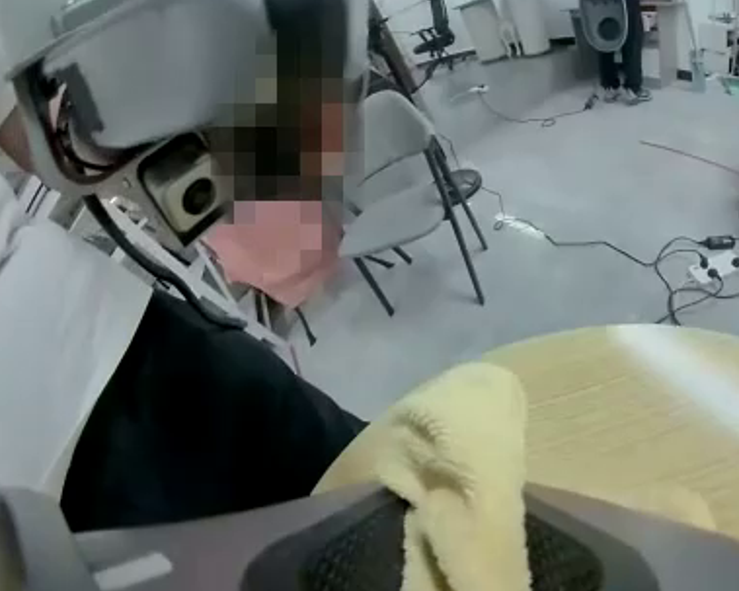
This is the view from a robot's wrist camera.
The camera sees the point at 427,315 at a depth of one hundred thirty-seven centimetres.
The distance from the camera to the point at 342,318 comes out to one hundred seventy-four centimetres.
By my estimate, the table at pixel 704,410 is eleven centimetres from the camera.
